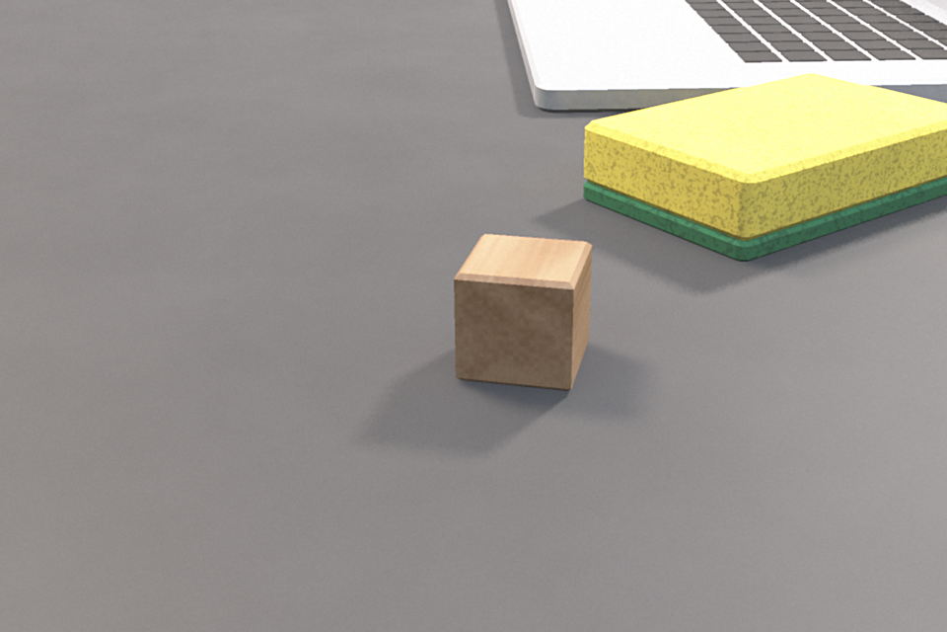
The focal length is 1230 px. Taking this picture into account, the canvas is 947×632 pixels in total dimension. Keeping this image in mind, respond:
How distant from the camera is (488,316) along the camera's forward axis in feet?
0.909

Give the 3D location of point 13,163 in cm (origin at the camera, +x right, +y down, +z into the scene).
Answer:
(-16.6, -5.5, 44.4)

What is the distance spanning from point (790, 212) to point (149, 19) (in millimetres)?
447

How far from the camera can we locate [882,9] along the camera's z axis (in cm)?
62.4

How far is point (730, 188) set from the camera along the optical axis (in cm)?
34.5

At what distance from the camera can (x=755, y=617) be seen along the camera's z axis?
0.208m

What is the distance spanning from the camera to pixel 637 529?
23.1 centimetres

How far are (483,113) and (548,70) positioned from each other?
3.7 centimetres

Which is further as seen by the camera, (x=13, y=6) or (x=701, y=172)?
(x=13, y=6)

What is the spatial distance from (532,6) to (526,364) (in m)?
0.401

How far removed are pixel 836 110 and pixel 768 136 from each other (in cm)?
4.1

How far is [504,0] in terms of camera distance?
722 millimetres

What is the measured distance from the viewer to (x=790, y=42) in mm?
551

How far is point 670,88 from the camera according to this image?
1.615 ft

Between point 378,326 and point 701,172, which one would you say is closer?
point 378,326

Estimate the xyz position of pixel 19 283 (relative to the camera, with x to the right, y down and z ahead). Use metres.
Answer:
(-0.126, -0.009, 0.342)

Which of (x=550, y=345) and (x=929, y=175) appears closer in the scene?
(x=550, y=345)
